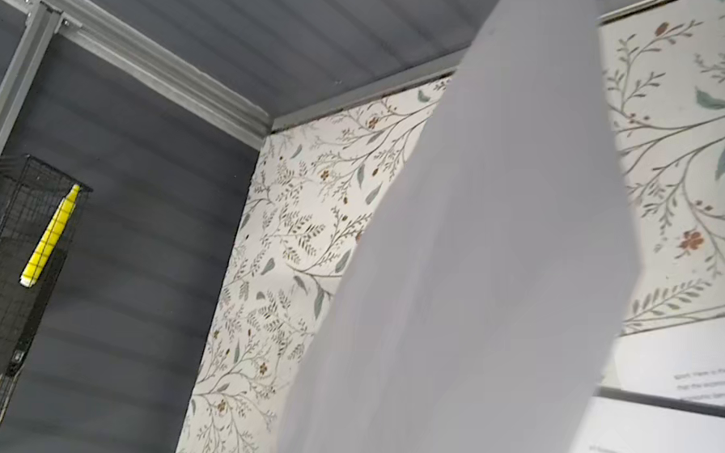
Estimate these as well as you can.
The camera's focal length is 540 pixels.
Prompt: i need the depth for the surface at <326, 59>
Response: 74.0cm

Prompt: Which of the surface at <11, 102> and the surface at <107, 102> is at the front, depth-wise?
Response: the surface at <11, 102>

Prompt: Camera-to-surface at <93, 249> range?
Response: 73.5cm

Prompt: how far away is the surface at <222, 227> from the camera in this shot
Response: 88.5cm

